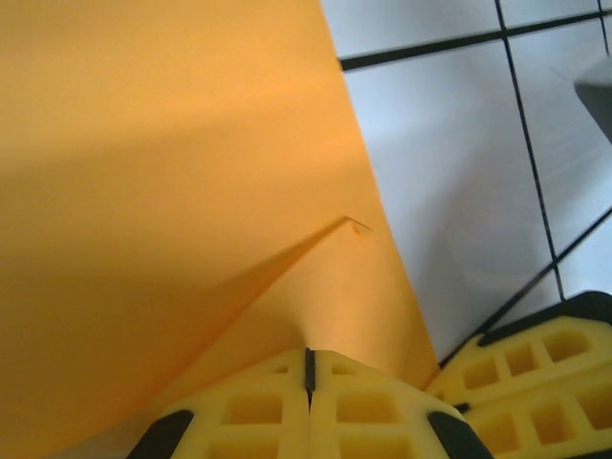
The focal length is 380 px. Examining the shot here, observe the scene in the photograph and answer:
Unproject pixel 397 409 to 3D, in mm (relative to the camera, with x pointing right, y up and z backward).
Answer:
(16, -31, -65)

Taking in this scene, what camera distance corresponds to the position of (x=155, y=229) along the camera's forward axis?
0.258ft

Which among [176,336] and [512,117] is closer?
[176,336]

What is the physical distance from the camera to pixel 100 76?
73 mm

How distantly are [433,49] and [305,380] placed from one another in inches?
4.47

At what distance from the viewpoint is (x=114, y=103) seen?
7.5cm

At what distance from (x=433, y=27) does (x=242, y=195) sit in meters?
0.09

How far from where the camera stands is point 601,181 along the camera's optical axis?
0.645 ft

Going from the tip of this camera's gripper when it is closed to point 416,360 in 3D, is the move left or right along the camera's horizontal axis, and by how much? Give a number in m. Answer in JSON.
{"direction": "right", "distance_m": 0.034}

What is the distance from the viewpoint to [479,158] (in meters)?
0.14

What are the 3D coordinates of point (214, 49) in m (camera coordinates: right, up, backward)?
(-0.020, 0.042, -0.086)

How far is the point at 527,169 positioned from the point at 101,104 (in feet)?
0.52

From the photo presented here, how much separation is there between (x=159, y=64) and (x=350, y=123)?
52mm

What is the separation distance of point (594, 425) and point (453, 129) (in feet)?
0.30

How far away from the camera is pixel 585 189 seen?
0.19 meters

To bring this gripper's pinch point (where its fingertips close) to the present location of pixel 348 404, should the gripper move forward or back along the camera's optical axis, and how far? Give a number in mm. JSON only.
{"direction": "back", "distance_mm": 23}

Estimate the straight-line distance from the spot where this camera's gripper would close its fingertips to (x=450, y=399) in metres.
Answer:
0.05

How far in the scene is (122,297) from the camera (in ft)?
0.25

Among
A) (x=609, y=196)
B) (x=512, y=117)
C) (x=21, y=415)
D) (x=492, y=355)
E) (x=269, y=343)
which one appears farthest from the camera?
(x=609, y=196)

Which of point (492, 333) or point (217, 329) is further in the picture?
point (492, 333)

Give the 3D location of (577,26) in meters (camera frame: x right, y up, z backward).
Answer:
(0.134, 0.101, -0.184)

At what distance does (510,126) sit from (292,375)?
134mm

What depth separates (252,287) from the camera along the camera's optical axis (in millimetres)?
90

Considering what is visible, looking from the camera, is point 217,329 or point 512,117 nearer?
point 217,329

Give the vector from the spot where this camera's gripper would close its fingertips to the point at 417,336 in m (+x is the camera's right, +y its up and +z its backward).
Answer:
(0.034, 0.001, -0.025)

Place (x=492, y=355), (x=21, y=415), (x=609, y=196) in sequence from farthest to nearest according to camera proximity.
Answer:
1. (x=609, y=196)
2. (x=492, y=355)
3. (x=21, y=415)

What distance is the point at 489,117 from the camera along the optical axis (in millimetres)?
143
